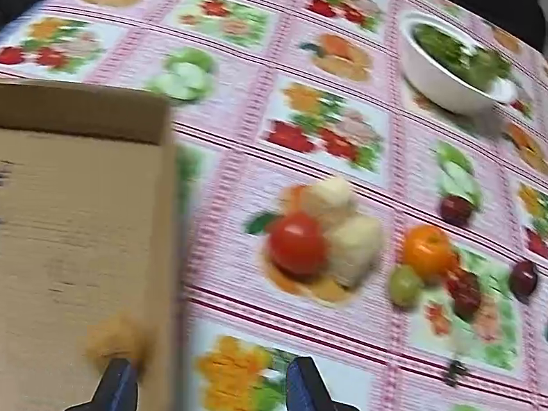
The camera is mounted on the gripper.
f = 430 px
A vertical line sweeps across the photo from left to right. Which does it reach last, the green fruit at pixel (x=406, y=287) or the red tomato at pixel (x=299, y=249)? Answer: the green fruit
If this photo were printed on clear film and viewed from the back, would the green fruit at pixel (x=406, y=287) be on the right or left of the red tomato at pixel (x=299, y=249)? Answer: left
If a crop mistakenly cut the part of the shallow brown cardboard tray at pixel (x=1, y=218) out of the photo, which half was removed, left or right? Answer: left
